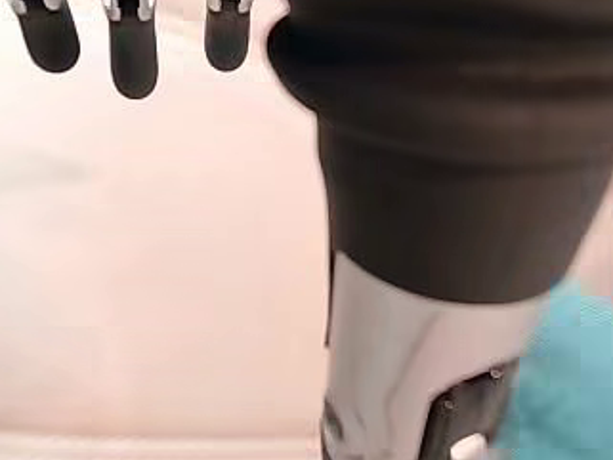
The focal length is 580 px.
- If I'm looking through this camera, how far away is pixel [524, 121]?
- 2.4 in
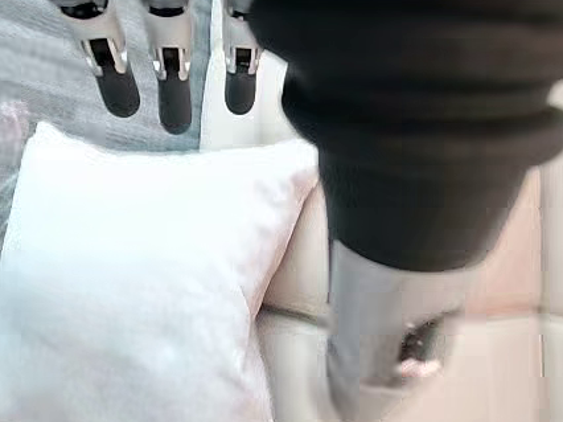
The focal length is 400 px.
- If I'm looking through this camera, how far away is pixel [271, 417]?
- 15.5 in
